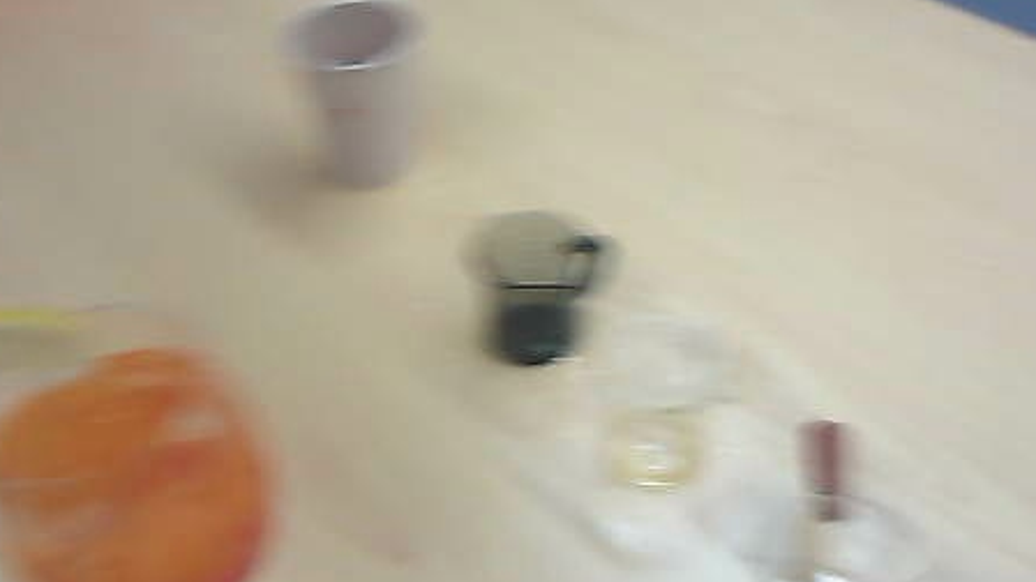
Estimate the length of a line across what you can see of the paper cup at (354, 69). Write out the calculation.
Actual size: about 10.8 cm
Opposite edges: (354, 1), (354, 183)
Size in the image = 183 - 1 = 182 px
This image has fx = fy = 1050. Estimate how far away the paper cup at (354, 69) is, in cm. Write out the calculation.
Distance from the camera = focal length * actual size / size in the image = 1050 * 10.8 / 182 = 62.3 cm
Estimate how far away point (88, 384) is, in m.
0.314
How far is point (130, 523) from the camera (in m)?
0.287
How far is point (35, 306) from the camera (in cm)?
59.7
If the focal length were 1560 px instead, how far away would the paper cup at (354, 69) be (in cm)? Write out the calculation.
Distance from the camera = focal length * actual size / size in the image = 1560 * 10.8 / 182 = 92.6 cm
